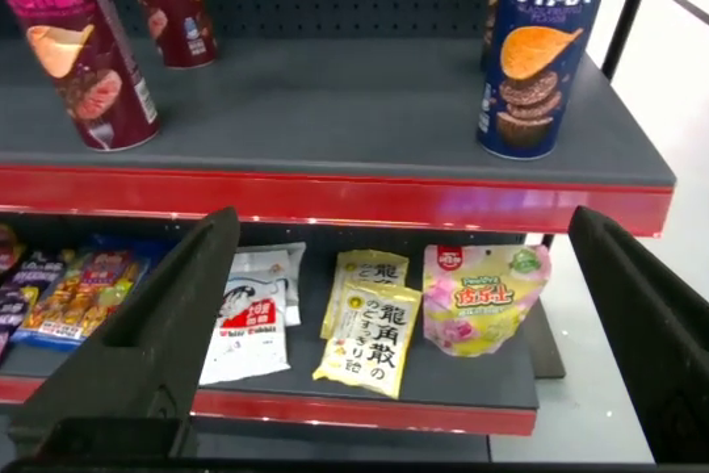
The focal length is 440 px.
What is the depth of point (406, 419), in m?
0.669
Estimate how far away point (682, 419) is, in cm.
7.8
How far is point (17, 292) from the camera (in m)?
0.794
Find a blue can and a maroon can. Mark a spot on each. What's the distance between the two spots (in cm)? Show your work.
Blue can: pixel (536, 72), depth ~ 30.4 cm
Maroon can: pixel (88, 66), depth ~ 32.2 cm
Difference in the image plane ~ 32.6 cm
Depth difference = 32.2 - 30.4 = 1.8 cm
Distance = sqrt(difference in the image plane**2 + depth difference**2) = sqrt(32.6**2 + 1.8**2) = 32.6 cm
